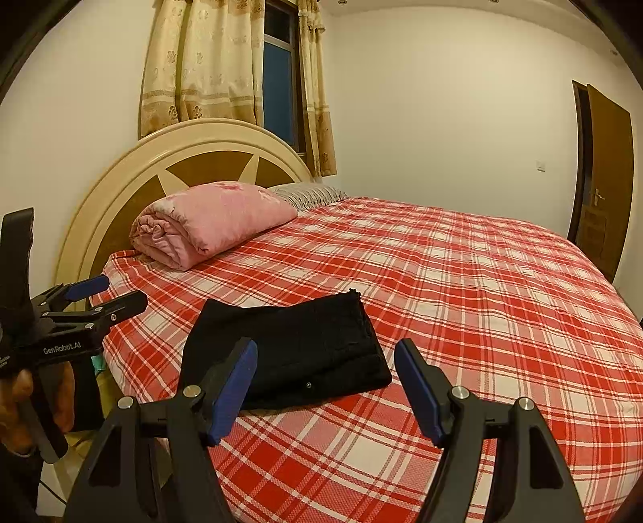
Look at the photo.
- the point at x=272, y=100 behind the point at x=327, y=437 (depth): 1143 millimeters
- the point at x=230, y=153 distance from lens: 1148 millimeters
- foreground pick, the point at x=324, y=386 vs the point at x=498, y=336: the point at x=324, y=386
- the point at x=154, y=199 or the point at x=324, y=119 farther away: the point at x=324, y=119
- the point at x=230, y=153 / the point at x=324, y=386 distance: 1272 millimeters
